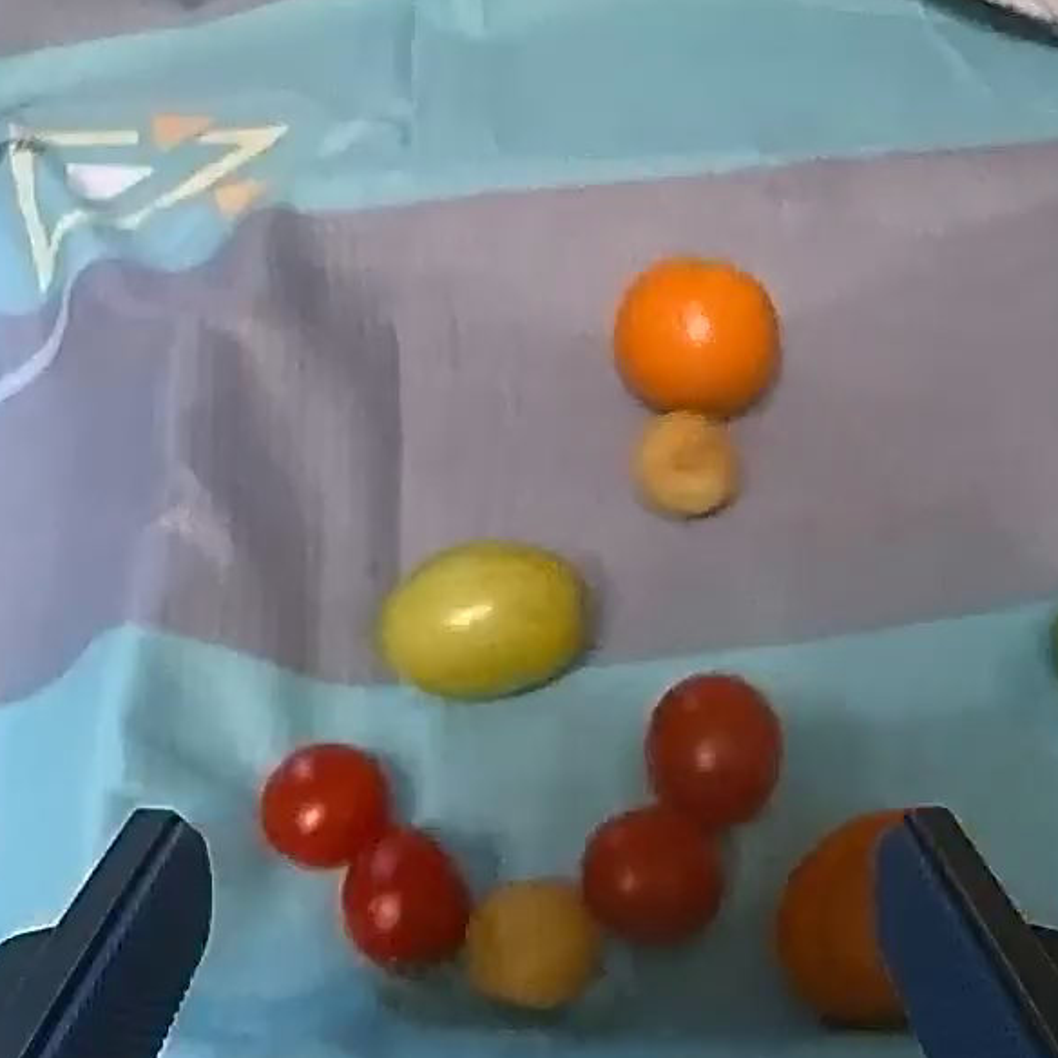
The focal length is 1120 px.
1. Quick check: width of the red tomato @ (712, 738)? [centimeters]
3.0
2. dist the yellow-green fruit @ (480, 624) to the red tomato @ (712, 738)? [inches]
2.2
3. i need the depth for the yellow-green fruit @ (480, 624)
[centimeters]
24.0
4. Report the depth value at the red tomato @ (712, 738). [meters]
0.223
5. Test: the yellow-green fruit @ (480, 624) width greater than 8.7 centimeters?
no
